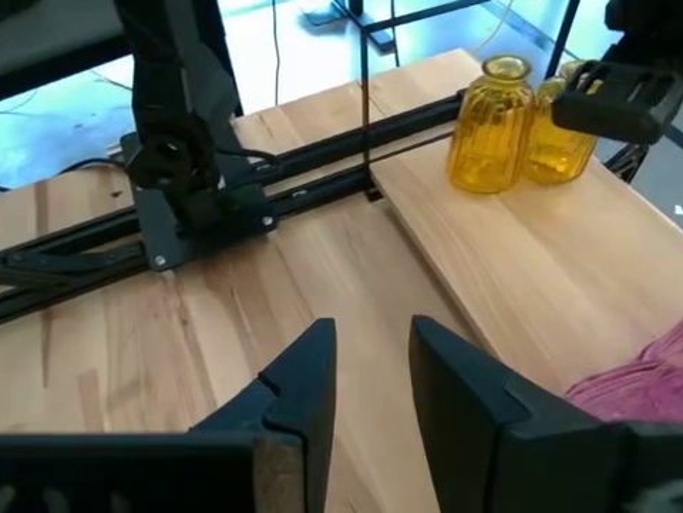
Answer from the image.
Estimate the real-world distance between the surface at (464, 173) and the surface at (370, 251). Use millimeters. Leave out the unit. 111
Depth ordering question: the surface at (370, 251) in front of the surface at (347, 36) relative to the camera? Yes.
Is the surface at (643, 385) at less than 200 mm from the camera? No.
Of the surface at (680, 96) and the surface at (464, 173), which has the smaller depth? surface at (680, 96)
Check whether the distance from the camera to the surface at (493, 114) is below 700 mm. Yes.
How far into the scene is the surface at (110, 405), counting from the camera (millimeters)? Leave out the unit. 363
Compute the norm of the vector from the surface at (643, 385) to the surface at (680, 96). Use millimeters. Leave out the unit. 150
